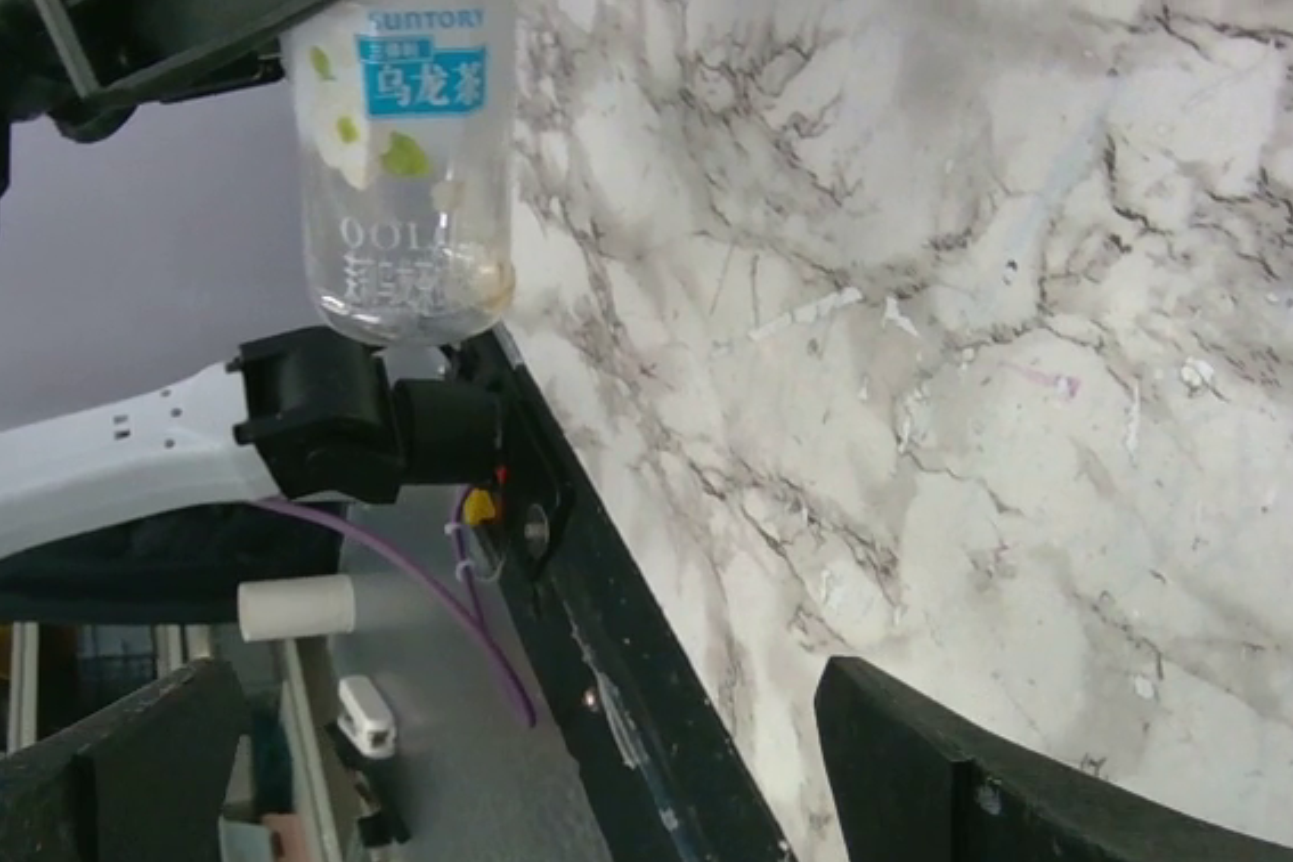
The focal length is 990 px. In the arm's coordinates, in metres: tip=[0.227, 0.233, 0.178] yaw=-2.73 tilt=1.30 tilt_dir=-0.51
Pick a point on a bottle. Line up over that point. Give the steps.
Bottle: pixel (395, 58)
Going straight down, the gripper lands at: (1217, 625)
Error right in the picture: about -0.100 m
Error up in the picture: about 0.140 m
Picture right, in the arm's axes = (cos(yaw), sin(yaw)) = (cos(-2.73), sin(-2.73)) = (-0.916, -0.400)
Picture up, in the arm's axes = (-sin(yaw), cos(yaw)) = (0.400, -0.916)
Move = error right * picture right + error up * picture up = -0.100 * (-0.916, -0.400) + 0.140 * (0.400, -0.916) = (0.148, -0.088) m
Target = tip + move = (0.227, 0.233) + (0.148, -0.088) = (0.375, 0.145) m
Length of the move = sqrt(0.148^2 + (-0.088)^2) = 0.172 m
Lined up before the move (within 0.02 m)? 0.172 >= 0.02, so no
